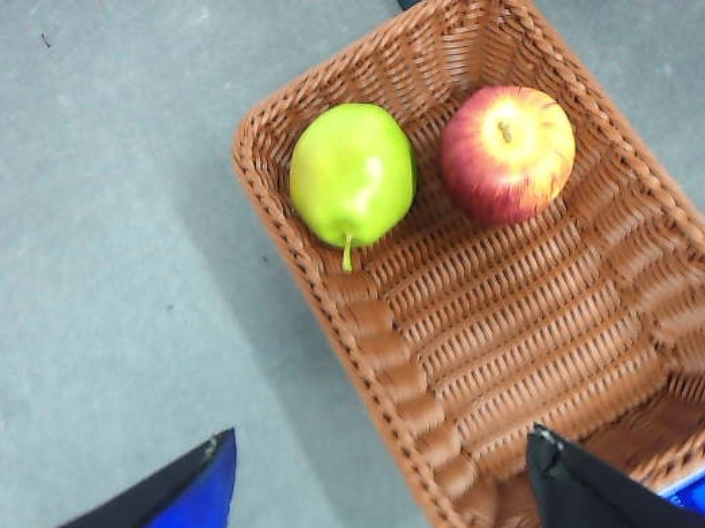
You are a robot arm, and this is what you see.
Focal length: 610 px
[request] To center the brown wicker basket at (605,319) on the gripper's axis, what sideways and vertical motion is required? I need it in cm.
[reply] right: 13.2 / down: 5.3
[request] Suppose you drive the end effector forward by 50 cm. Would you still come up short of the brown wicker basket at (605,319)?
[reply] No
